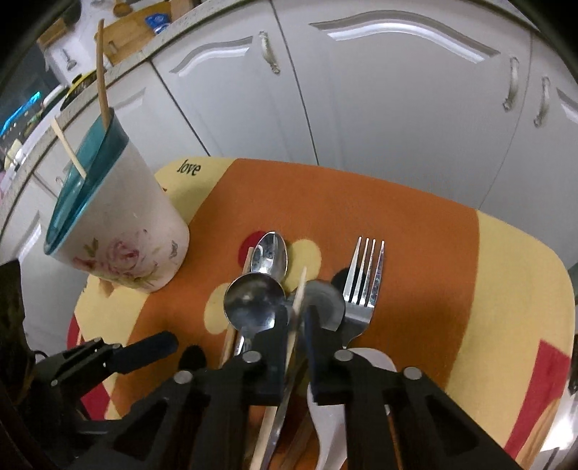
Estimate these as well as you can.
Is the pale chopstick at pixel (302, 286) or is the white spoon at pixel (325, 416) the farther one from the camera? the pale chopstick
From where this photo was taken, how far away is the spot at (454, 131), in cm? ~28.4 centimetres
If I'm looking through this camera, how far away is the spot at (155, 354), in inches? ~5.1 inches
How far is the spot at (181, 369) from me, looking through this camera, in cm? ~14.6 centimetres
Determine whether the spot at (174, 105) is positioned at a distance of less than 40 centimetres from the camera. no
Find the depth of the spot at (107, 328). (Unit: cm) ~18.6 centimetres
